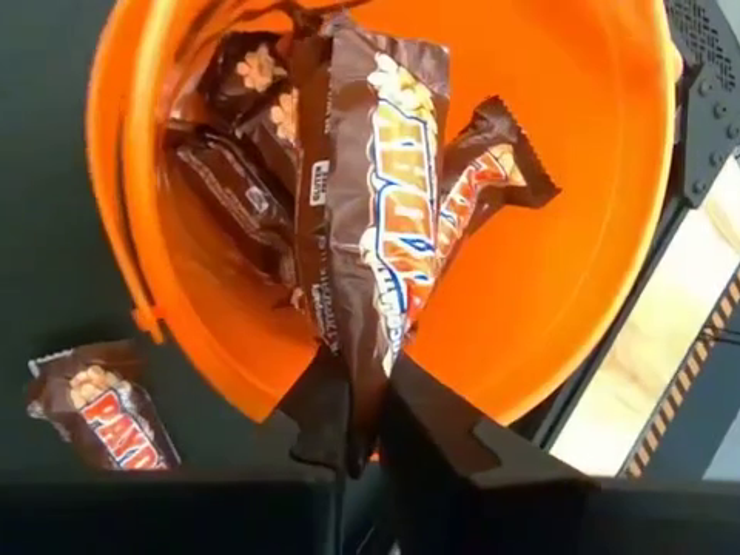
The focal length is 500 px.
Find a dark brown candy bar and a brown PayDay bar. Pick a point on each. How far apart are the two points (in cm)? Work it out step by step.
Dark brown candy bar: at (241, 193), depth ~ 17.8 cm
Brown PayDay bar: at (367, 76), depth ~ 10.3 cm
Gap across the image ~ 3.9 cm
Depth gap = 17.8 - 10.3 = 7.5 cm
Total distance = sqrt(gap across the image**2 + depth gap**2) = sqrt(3.9**2 + 7.5**2) = 8.5 cm
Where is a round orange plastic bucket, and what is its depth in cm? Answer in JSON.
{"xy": [575, 60], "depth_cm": 14.9}
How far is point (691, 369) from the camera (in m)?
0.370
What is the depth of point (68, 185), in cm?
18.4
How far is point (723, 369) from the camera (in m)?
0.389
